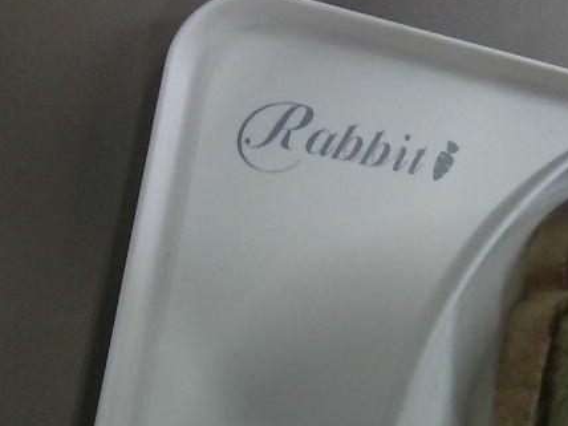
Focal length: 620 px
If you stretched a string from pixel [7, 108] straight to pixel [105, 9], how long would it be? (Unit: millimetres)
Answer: 47 millimetres
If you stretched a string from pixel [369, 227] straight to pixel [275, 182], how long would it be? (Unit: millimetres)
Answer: 41 millimetres
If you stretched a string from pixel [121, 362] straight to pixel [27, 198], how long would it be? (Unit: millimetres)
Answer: 63 millimetres
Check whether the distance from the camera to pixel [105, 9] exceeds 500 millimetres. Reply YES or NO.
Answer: NO
